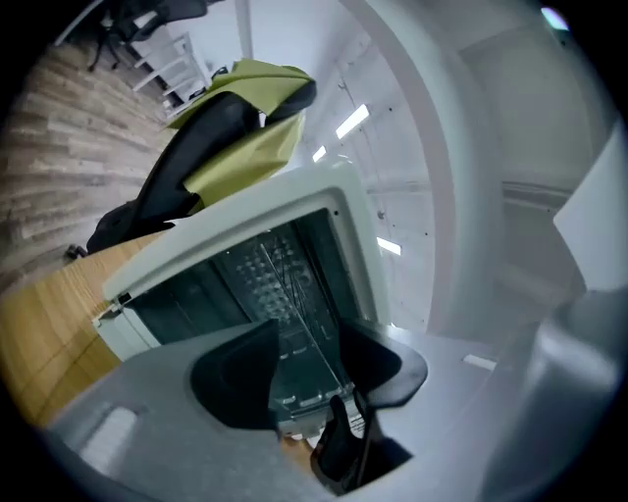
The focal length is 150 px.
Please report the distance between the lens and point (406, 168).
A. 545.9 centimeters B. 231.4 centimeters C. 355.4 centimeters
B
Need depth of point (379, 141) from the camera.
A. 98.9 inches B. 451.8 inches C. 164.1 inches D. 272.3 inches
A
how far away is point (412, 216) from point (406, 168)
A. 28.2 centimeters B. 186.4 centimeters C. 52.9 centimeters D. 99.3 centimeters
D
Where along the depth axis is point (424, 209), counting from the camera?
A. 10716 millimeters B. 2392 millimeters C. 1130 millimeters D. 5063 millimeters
B
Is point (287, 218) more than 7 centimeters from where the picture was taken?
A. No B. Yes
B
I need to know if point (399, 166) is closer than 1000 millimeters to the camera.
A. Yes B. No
B
